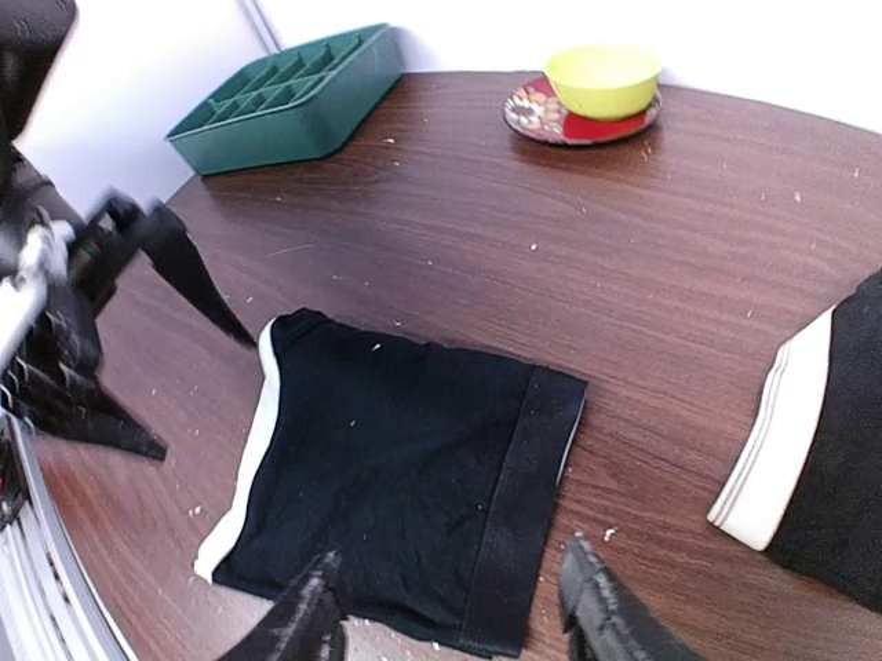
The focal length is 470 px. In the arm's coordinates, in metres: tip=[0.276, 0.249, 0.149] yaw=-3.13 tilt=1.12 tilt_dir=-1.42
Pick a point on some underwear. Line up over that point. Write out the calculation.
Underwear: pixel (408, 457)
Going straight down, the gripper lands at: (535, 613)
Offset right in the image ≈ -0.063 m
Offset up in the image ≈ 0.091 m
Image right, in the arm's axes = (cos(yaw), sin(yaw)) = (cos(-3.13), sin(-3.13)) = (-1.000, -0.012)
Image up, in the arm's axes = (-sin(yaw), cos(yaw)) = (0.012, -1.000)
Move = offset right × image right + offset up × image up = -0.063 × (-1.000, -0.012) + 0.091 × (0.012, -1.000) = (0.064, -0.090) m
New position = tip + move = (0.276, 0.249) + (0.064, -0.090) = (0.340, 0.159) m
Distance to move = √(0.064² + (-0.090)²) = 0.110 m
Lined up to begin with (within 0.02 m)? 0.110 ≥ 0.02, so no
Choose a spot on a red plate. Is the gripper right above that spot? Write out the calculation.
Red plate: pixel (534, 110)
Going straight down, the gripper lands at: (535, 613)
Offset right in the image ≈ 0.059 m
Offset up in the image ≈ 0.431 m
Image right, in the arm's axes = (cos(yaw), sin(yaw)) = (cos(-3.13), sin(-3.13)) = (-1.000, -0.012)
Image up, in the arm's axes = (-sin(yaw), cos(yaw)) = (0.012, -1.000)
Move = offset right × image right + offset up × image up = 0.059 × (-1.000, -0.012) + 0.431 × (0.012, -1.000) = (-0.054, -0.432) m
New position = tip + move = (0.276, 0.249) + (-0.054, -0.432) = (0.222, -0.183) m
Distance to move = √((-0.054)² + (-0.432)²) = 0.435 m
Lined up (within 0.02 m)? 0.435 ≥ 0.02, so no
